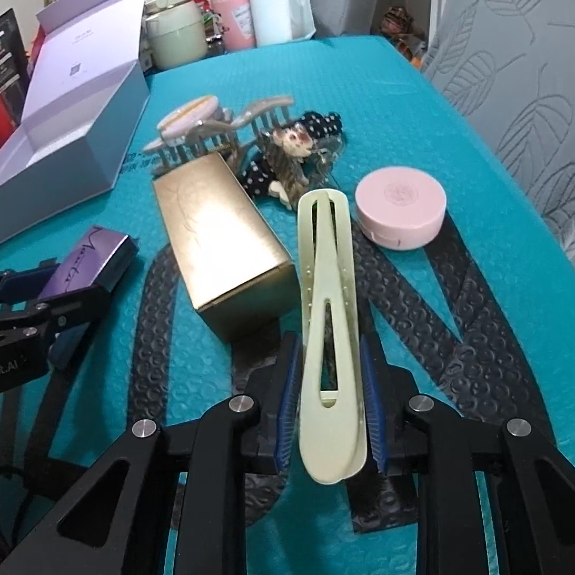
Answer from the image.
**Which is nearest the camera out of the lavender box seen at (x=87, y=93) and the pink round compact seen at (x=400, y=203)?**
It looks like the pink round compact is nearer.

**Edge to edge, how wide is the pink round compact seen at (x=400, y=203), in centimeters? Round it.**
roughly 5 cm

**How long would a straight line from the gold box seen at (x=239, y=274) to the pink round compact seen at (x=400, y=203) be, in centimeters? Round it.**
Somewhere around 9 cm.

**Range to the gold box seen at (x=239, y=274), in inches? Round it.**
5 in from the camera.

